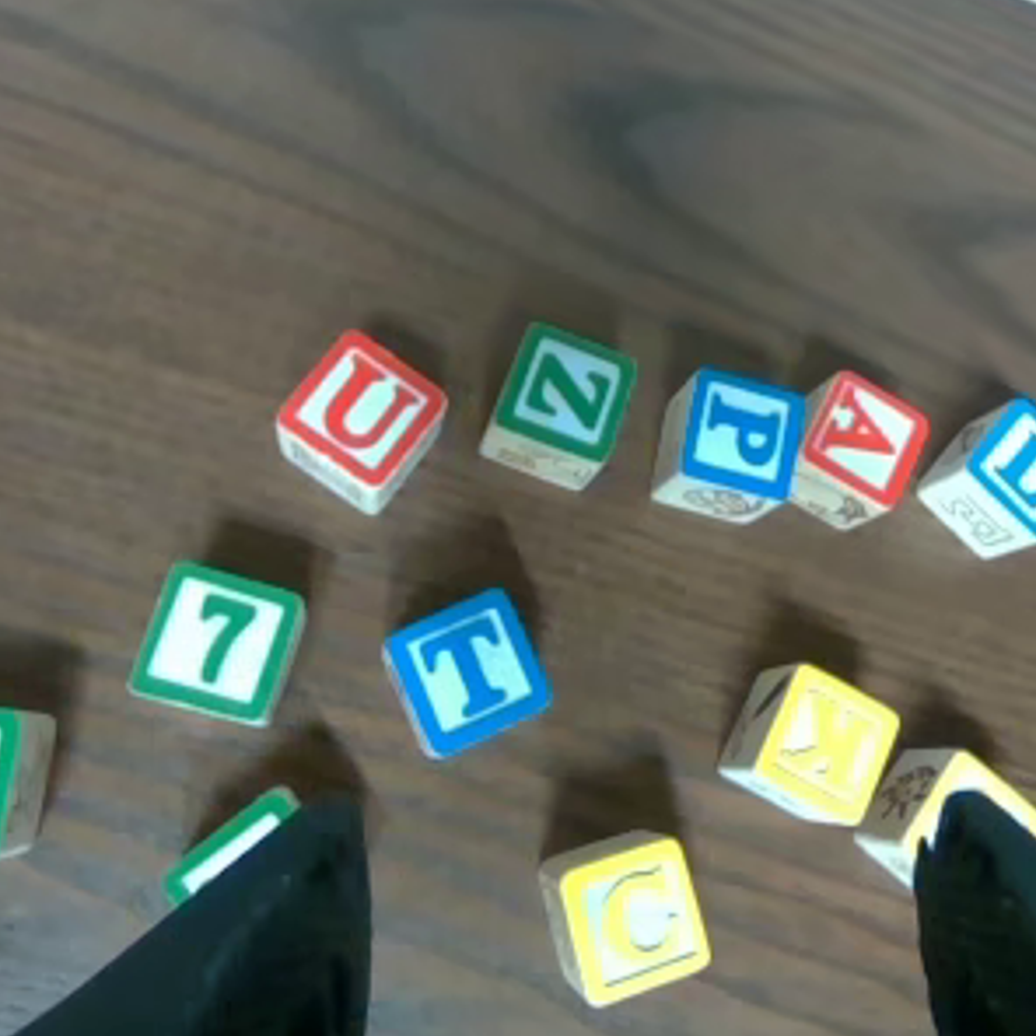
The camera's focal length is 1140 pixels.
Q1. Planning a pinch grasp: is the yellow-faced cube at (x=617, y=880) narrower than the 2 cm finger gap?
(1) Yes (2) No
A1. 2

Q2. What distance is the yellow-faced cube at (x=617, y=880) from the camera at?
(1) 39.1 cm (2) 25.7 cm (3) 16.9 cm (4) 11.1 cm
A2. 2

